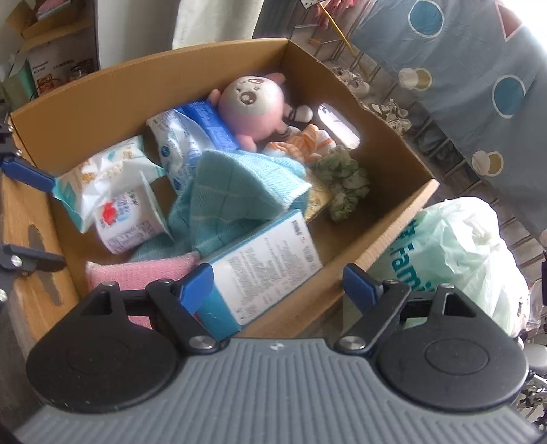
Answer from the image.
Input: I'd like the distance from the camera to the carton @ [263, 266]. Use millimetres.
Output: 247 mm
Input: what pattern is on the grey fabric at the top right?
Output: It has round spots in colours like blue and cream.
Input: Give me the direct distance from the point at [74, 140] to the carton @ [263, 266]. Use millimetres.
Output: 252 mm
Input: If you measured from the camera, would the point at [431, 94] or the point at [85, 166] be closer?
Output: the point at [85, 166]
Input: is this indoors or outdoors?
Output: indoors
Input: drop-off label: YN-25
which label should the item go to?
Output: YN-25
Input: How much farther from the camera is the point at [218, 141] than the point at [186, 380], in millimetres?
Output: 242 mm
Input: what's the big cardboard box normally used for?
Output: storing or shipping things
